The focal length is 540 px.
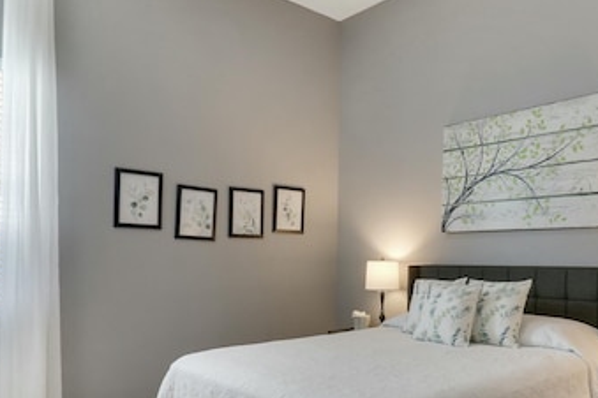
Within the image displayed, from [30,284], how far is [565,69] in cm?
355

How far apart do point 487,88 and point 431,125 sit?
551 mm

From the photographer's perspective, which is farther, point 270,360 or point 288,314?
point 288,314

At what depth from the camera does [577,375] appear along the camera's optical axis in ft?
8.03

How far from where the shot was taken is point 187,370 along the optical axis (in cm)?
251

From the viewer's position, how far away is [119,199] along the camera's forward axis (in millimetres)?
3836

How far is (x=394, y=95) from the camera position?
468cm

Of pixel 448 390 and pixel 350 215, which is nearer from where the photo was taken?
pixel 448 390

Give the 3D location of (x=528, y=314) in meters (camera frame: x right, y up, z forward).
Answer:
(1.45, -0.73, 3.25)

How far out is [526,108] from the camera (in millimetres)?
3648

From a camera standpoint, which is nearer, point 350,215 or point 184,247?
point 184,247

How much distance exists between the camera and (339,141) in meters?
5.16

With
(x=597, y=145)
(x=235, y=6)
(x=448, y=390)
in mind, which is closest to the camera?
(x=448, y=390)

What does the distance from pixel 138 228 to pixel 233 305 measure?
0.98 meters

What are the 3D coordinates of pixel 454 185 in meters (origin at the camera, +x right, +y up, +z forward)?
(1.18, 0.09, 4.05)

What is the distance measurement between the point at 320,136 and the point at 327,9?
3.70 feet

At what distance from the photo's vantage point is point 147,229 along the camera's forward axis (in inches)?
156

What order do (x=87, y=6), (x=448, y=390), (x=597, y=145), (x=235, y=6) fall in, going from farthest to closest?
1. (x=235, y=6)
2. (x=87, y=6)
3. (x=597, y=145)
4. (x=448, y=390)

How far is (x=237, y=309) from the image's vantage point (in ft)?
14.3

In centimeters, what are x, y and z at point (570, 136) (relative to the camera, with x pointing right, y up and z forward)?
(172, 39, 335)

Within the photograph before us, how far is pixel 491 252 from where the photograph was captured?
3757 mm

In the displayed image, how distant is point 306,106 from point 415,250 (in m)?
1.64

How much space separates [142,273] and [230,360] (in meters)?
1.62
